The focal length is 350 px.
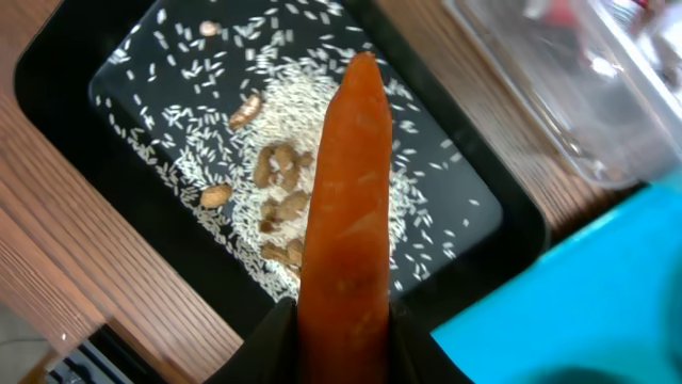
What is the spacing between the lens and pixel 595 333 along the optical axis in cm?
23.1

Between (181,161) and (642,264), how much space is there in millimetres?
306

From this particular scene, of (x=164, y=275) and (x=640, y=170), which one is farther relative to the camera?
(x=164, y=275)

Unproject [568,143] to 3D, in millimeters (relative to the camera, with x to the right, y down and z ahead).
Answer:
(133, -29, 202)

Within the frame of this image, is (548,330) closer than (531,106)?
No

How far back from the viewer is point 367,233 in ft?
0.28

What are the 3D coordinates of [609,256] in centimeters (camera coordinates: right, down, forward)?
(17.0, 4.0, 21.8)

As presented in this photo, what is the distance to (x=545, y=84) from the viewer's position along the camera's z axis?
195 millimetres

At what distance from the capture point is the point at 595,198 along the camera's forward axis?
0.700 ft

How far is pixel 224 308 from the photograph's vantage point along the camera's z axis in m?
0.26

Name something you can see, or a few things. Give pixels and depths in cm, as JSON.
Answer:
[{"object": "small orange carrot", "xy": [346, 203], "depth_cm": 8.5}, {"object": "black tray", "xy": [64, 107], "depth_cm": 23.3}]

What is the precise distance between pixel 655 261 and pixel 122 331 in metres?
0.39

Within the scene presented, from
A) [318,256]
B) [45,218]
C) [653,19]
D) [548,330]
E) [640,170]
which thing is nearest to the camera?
[318,256]

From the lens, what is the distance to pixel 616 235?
0.703ft

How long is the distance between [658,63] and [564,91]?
1.56 inches

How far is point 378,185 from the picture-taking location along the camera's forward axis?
8.8cm

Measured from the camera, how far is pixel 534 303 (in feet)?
0.76

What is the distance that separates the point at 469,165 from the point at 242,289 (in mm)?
180
